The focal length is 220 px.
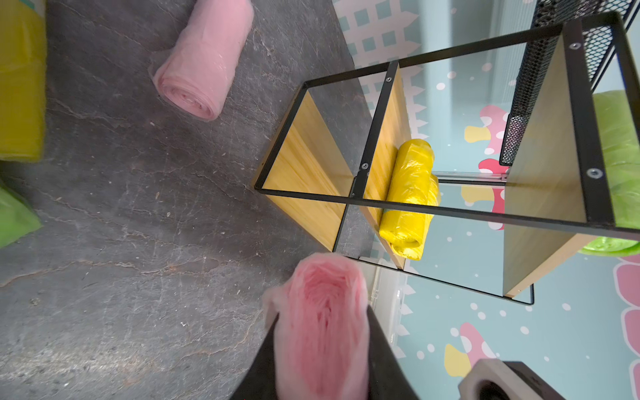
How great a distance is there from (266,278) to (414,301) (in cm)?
59.3

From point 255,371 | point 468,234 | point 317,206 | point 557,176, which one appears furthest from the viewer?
point 468,234

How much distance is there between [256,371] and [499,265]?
86.9 centimetres

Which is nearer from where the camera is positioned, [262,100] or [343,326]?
[343,326]

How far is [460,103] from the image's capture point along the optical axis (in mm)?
625

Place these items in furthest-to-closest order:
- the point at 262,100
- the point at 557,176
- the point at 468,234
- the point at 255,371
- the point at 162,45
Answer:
the point at 468,234
the point at 262,100
the point at 162,45
the point at 557,176
the point at 255,371

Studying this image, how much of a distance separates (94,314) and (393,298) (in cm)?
60.7

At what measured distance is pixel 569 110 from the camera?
184 mm

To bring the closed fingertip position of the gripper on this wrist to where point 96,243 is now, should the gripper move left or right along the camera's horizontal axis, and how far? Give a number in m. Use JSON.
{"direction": "left", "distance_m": 0.195}

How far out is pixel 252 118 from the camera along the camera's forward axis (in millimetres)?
322

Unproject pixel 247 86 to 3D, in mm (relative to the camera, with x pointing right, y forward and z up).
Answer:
(-105, 309, 140)

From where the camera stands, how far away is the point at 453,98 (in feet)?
2.020

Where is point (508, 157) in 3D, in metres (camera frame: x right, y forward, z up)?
(0.423, 0.510, 0.079)

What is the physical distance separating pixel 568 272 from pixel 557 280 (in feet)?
0.121

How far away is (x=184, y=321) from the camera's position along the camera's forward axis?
0.259 meters

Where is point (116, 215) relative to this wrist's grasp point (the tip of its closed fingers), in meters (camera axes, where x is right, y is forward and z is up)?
(-0.186, 0.106, 0.033)

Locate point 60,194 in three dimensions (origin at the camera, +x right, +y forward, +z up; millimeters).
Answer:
(-203, 172, 0)

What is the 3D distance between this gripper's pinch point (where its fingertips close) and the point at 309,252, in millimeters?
382

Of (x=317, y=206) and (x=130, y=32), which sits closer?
(x=130, y=32)

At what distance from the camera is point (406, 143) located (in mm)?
310

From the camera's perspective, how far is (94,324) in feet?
0.638

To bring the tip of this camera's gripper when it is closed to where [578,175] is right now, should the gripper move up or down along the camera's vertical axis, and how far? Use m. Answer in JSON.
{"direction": "up", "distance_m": 0.063}

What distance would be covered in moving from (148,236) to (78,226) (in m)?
0.050

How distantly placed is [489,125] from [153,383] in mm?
872

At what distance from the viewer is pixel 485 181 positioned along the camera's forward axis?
0.821 metres

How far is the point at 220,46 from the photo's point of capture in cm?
22.9

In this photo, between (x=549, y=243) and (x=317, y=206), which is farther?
(x=317, y=206)
